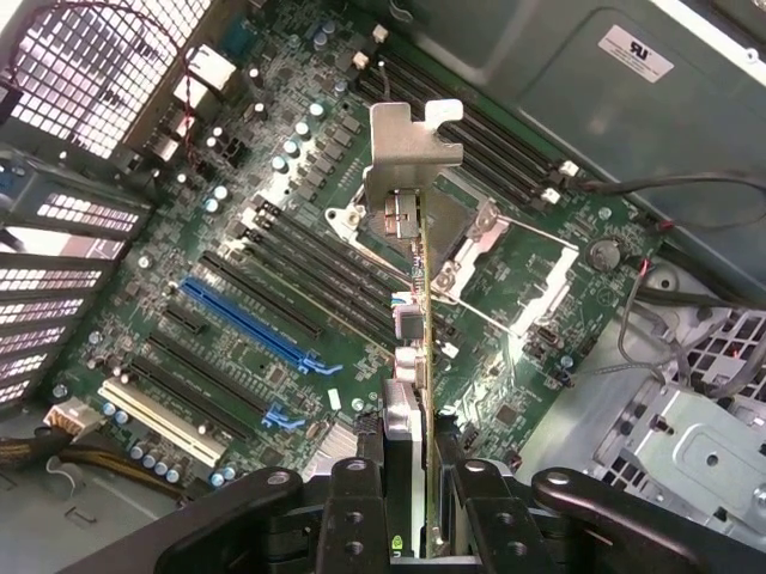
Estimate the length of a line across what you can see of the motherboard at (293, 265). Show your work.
Actual size ≈ 29.4 cm
Edges: (154, 179), (541, 417)
Size in the image = √((541 - 154)² + (417 - 179)²) = 454 px
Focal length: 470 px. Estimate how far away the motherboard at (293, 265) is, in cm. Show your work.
Depth = focal length · actual size / size in the image = 470 · 29.4 / 454 = 30.4 cm
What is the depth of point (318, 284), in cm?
30.2
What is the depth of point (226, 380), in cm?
30.3
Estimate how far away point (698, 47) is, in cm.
16.8
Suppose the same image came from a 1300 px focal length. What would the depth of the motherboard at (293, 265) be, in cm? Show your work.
Depth = focal length · actual size / size in the image = 1300 · 29.4 / 454 = 84.2 cm
